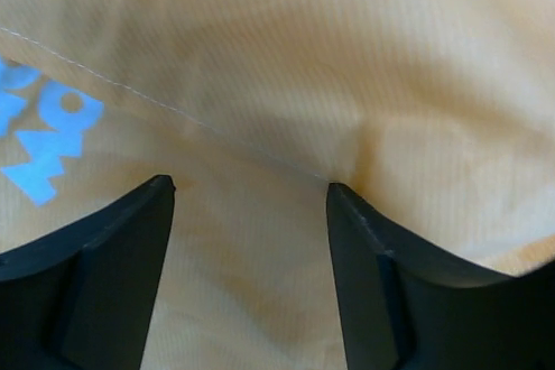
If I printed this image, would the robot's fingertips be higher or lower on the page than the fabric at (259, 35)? In the image, the robot's fingertips appear lower than the fabric at (259, 35).
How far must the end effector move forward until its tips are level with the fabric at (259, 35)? Roughly 1.2 centimetres ahead of the tips.
